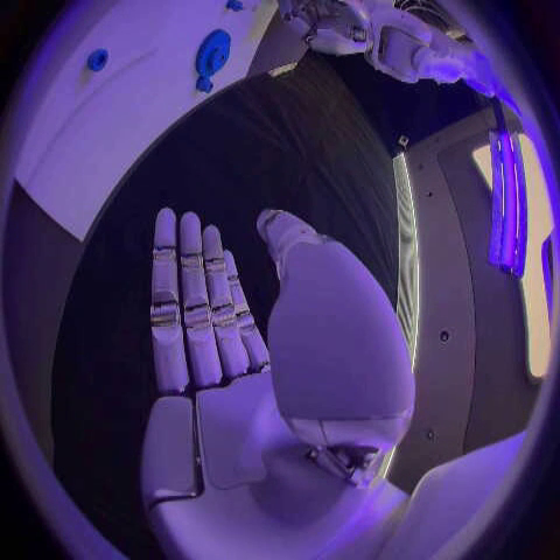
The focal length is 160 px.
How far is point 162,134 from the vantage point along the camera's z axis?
0.492 ft

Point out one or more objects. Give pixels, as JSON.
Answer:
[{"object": "knob", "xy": [211, 53]}]
